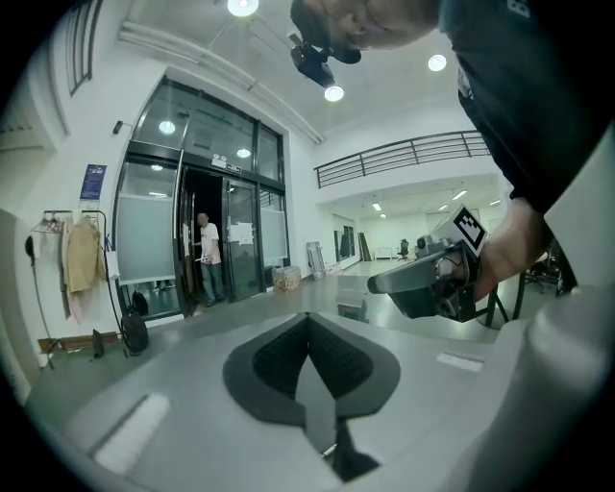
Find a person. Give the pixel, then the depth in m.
(205, 256), 2.2 metres
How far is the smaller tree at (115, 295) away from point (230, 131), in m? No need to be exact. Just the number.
Not found.
